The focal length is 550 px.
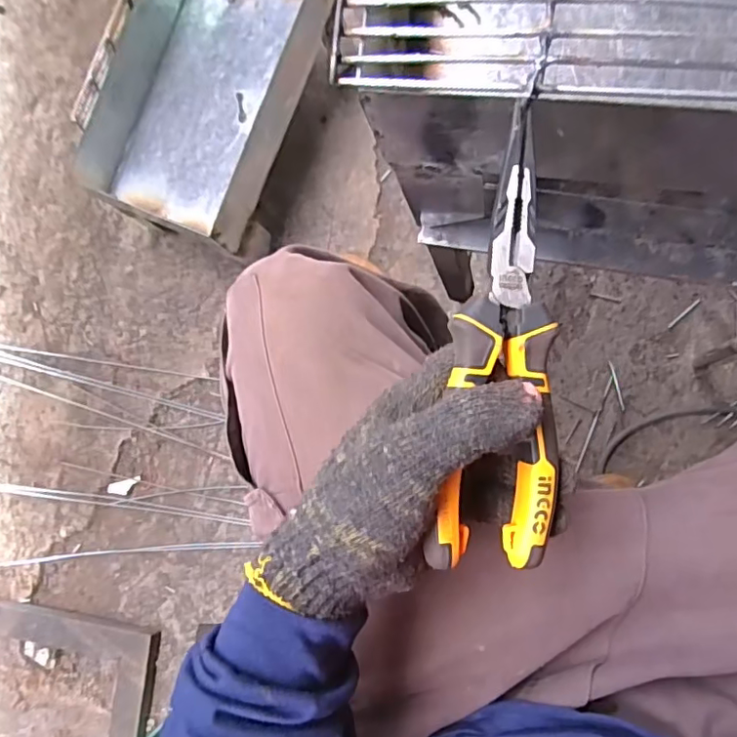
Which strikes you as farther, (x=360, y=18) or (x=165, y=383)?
(x=165, y=383)

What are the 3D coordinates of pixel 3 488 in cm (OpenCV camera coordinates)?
(-60.6, 20.9, 95.8)

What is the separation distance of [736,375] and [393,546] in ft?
2.342

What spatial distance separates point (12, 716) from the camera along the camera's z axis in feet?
2.953

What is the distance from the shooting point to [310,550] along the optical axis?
22.9 centimetres

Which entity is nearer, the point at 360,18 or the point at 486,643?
the point at 360,18

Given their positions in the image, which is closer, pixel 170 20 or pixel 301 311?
pixel 301 311

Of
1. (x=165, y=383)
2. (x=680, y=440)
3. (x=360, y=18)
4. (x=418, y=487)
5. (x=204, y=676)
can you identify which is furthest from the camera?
(x=165, y=383)

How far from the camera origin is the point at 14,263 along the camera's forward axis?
1012mm

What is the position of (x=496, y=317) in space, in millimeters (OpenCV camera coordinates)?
(57, -21, 242)

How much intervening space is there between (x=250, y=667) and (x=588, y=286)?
0.705 metres

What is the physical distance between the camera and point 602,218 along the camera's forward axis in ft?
1.330

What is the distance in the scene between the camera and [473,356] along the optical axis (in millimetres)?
242

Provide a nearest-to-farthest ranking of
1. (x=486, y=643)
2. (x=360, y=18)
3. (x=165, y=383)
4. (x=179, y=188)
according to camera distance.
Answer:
(x=360, y=18) → (x=486, y=643) → (x=179, y=188) → (x=165, y=383)

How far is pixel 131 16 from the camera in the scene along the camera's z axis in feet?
2.626

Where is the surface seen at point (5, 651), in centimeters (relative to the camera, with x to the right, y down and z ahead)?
(-59.6, 47.3, 91.0)

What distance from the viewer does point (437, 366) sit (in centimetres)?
25.8

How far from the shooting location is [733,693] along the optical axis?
1.100 ft

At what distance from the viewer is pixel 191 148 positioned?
0.843m

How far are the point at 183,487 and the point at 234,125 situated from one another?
0.538 meters

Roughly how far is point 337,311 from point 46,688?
944mm

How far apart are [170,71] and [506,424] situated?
33.33 inches

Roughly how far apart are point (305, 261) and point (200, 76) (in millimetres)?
629
